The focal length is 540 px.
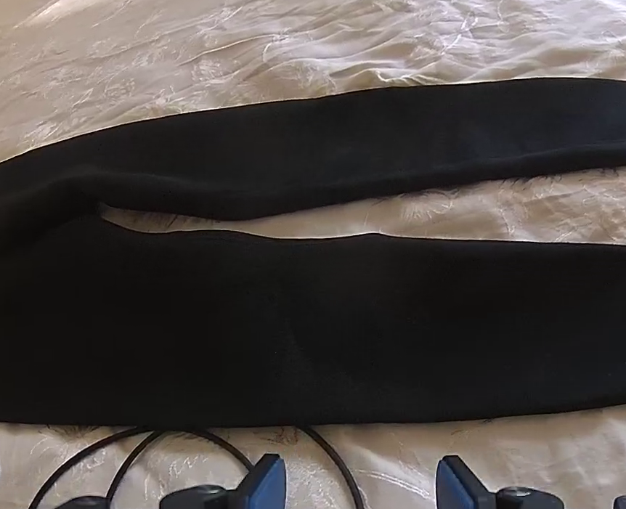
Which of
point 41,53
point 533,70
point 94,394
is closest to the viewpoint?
point 94,394

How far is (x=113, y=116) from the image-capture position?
0.53m

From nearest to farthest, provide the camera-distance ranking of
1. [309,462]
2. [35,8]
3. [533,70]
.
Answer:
[309,462], [533,70], [35,8]

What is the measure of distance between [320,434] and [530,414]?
11.2 centimetres

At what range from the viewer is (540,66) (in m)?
0.42

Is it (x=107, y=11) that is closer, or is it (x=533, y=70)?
(x=533, y=70)

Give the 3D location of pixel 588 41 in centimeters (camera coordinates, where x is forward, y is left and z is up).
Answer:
(43.2, -24.8, 20.9)

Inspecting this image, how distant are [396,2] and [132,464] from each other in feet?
1.66

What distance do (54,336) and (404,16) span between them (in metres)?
0.44

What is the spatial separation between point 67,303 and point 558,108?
0.40m

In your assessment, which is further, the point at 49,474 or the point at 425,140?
the point at 425,140

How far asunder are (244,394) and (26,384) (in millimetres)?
174

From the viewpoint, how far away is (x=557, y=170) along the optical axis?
0.35m

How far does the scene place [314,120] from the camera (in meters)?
0.43

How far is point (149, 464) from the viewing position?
285mm

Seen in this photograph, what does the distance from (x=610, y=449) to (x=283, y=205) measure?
26.4 cm

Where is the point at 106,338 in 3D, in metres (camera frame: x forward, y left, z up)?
(0.349, 0.142, -0.053)

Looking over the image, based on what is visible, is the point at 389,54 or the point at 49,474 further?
the point at 389,54

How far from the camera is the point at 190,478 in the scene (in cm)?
27.2

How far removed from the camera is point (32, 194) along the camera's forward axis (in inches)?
17.51

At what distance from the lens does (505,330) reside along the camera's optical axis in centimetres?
28.5

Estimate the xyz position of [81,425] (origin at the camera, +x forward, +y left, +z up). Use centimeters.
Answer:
(31.4, 15.1, -10.4)

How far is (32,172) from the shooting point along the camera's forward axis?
0.49m
